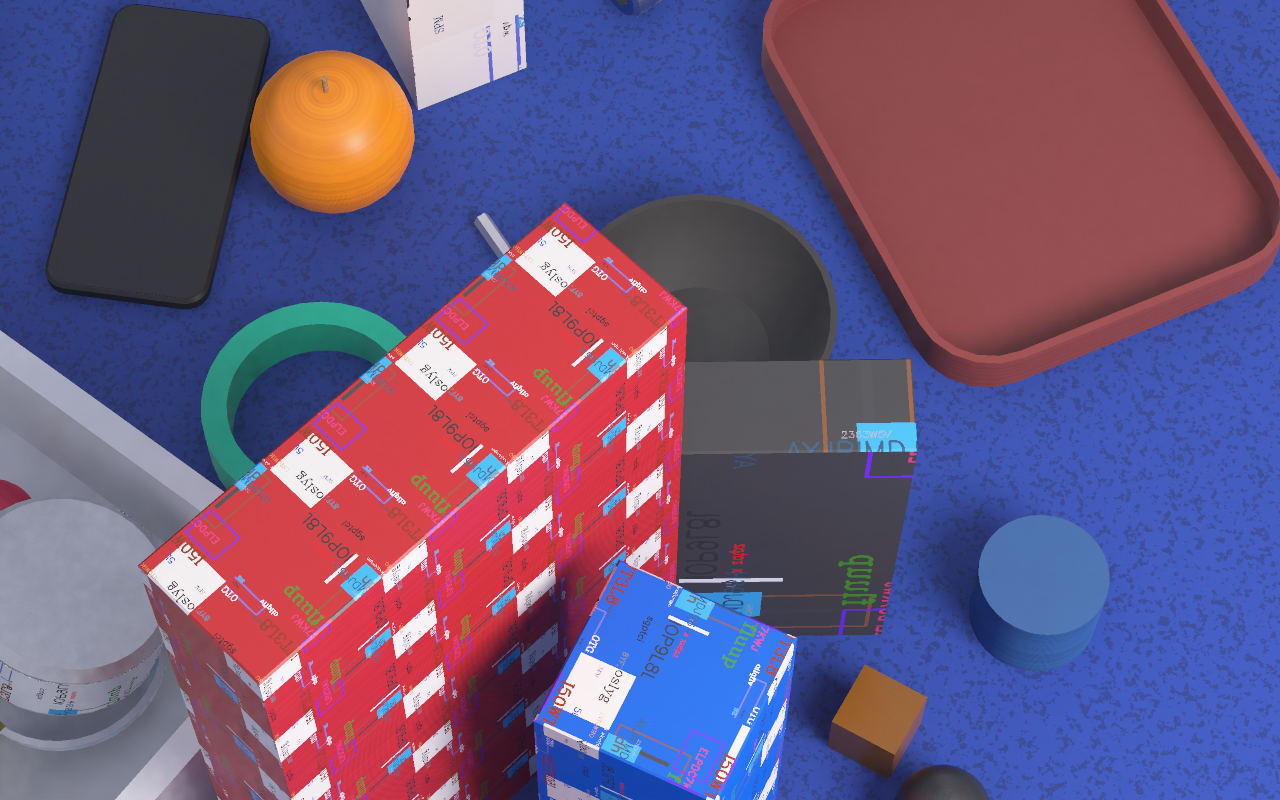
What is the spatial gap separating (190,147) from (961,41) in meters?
0.356

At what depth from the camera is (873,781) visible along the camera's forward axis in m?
1.231

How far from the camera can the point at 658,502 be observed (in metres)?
1.113

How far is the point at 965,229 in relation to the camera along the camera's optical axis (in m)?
1.347

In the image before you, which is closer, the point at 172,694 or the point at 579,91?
the point at 172,694

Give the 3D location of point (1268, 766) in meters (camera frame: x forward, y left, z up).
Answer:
(1.235, -0.257, -0.150)

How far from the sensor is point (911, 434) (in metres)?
1.109

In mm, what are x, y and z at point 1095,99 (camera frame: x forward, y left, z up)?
(1379, -208, 137)

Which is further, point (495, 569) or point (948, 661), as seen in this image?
point (948, 661)

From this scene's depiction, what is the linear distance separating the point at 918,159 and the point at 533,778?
0.340 meters

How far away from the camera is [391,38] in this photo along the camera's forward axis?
4.489 feet

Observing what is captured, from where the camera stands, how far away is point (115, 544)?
47.26 inches

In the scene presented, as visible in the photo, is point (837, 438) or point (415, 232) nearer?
point (837, 438)

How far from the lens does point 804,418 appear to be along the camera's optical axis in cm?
111.1

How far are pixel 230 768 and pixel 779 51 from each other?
47.5 cm

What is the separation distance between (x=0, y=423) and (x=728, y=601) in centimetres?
32.7

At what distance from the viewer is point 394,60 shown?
138.3 cm
